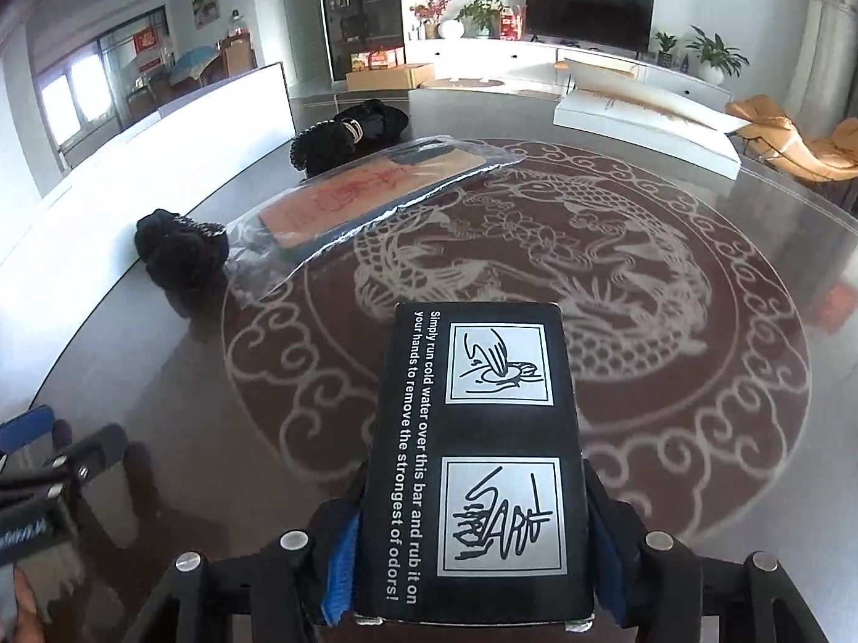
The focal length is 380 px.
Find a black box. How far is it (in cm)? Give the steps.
Position in the image: (477, 457)
Opposite edges: (370, 462), (582, 465)
Span in the image = sqrt((582 - 370)^2 + (465 - 462)^2) = 212 px
Actual span: about 5.5 cm
Distance = focal length * actual span / span in the image = 380 * 5.5 / 212 = 9.9 cm
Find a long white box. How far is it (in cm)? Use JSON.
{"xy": [645, 118], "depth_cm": 30.7}
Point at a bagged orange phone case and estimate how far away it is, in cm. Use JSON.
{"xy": [368, 198], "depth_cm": 21.6}
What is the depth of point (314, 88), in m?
2.69
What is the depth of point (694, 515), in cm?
11.5
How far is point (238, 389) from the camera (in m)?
0.15
